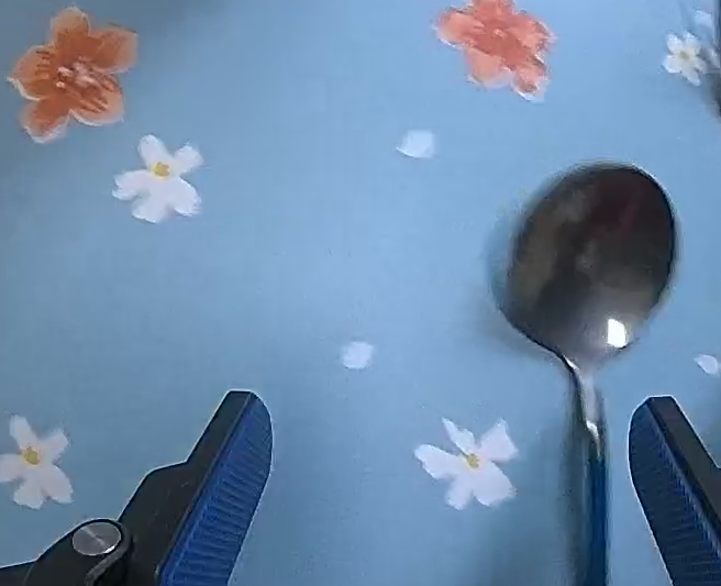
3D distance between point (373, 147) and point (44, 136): 7.3 cm
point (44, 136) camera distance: 13.3 cm
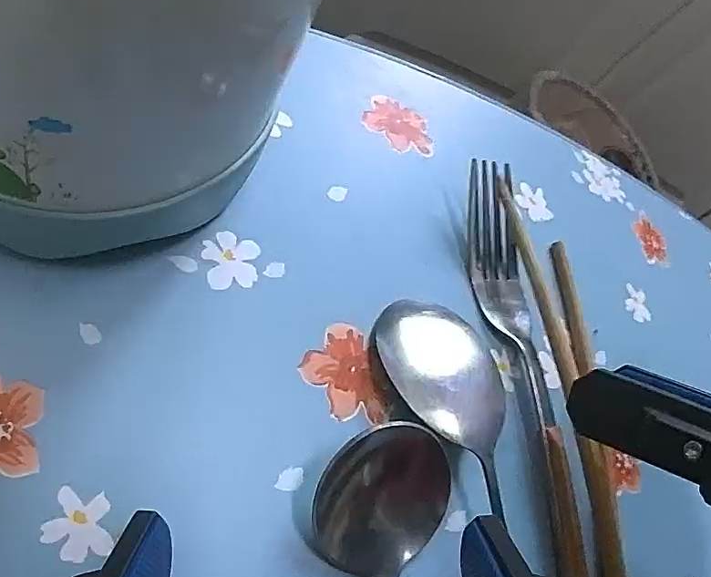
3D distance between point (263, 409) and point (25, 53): 10.5 cm
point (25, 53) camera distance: 7.8 cm
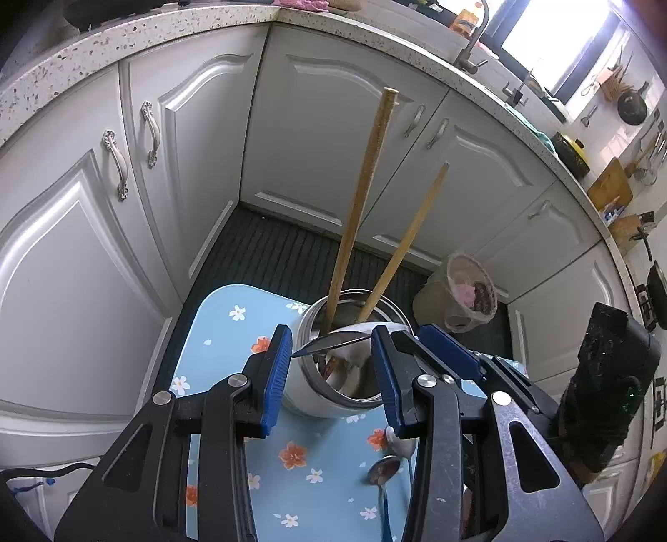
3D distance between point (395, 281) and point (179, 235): 81.7 cm
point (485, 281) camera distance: 88.1 cm
